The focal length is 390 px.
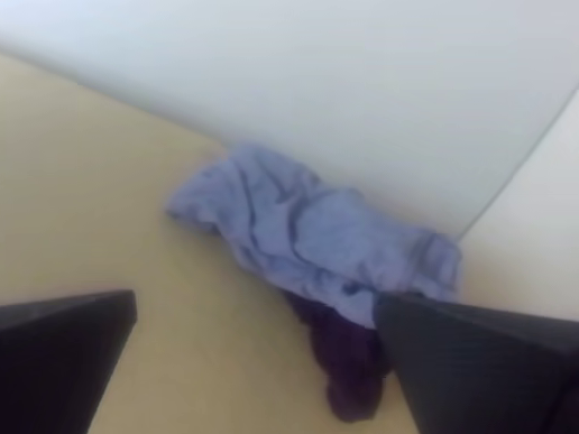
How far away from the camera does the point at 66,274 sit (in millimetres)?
302

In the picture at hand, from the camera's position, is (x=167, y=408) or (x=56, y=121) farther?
(x=56, y=121)

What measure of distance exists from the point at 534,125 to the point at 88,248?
2.701 ft

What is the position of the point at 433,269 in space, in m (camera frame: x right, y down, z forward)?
(0.143, 0.052, 0.361)

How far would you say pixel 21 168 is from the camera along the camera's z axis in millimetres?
350

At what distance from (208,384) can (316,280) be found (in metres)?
0.134

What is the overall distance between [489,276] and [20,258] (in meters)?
0.829

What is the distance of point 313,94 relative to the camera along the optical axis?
2.231 ft

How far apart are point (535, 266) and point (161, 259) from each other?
0.676m

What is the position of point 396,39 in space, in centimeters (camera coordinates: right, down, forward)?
(19.2, -30.5, 60.4)

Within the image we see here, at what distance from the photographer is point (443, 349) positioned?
0.075m

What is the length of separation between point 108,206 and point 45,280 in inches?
4.55

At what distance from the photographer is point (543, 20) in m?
0.538

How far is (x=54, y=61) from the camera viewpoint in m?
0.636

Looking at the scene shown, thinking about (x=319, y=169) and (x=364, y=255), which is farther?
(x=319, y=169)

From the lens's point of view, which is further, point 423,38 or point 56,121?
point 423,38

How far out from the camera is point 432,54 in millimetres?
614

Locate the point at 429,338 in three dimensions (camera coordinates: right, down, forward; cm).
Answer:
(3.2, 2.7, 8.1)

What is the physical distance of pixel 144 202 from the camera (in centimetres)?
40.7

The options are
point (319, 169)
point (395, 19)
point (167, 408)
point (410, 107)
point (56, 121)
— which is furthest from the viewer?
point (319, 169)

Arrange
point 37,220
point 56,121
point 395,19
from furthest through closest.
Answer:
point 395,19 → point 56,121 → point 37,220

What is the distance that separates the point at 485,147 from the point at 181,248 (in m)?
0.645

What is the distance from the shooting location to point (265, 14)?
58.8 cm
